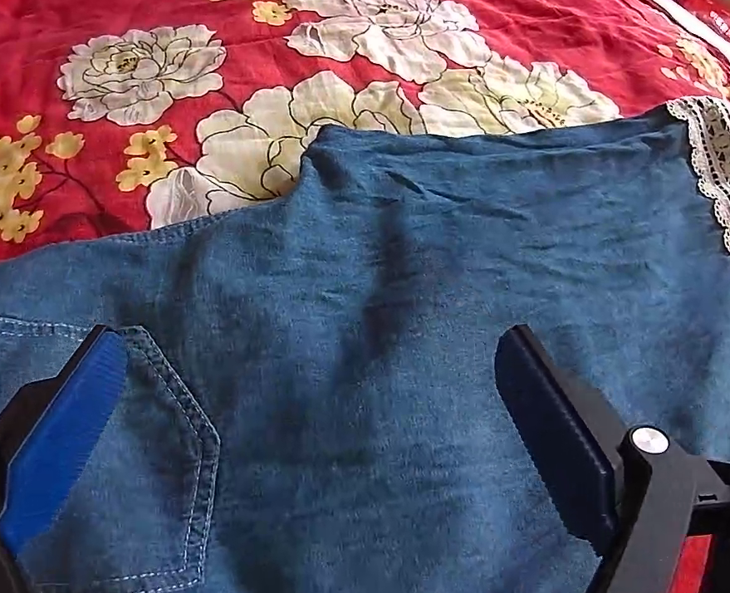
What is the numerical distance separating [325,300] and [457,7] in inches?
12.50

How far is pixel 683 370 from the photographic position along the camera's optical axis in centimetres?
21.1

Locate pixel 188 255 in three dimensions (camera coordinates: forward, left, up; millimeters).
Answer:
(201, 72, 16)

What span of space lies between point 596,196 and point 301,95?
17.7 cm

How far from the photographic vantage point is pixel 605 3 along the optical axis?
16.65 inches

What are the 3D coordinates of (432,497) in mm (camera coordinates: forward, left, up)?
(172, -25, -72)

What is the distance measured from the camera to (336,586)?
148mm

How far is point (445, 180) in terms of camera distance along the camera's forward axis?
24.5 centimetres

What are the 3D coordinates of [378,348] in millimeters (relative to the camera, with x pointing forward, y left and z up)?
(193, -5, -20)

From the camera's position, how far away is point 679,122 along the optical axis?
0.875ft

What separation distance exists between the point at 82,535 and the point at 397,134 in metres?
0.23

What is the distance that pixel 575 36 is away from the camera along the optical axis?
1.235ft

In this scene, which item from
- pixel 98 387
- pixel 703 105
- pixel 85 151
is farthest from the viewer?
pixel 703 105

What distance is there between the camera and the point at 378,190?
23.4cm

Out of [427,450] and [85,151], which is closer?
[427,450]

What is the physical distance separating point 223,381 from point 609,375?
158 mm

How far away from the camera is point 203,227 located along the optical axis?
0.695 ft

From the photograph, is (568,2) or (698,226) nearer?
(698,226)

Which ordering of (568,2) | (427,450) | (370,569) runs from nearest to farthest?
(370,569)
(427,450)
(568,2)

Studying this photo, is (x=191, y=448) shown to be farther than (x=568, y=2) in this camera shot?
No

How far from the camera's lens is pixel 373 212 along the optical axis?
22.8 centimetres

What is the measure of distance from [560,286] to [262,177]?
0.504 ft

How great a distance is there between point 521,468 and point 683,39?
462 millimetres
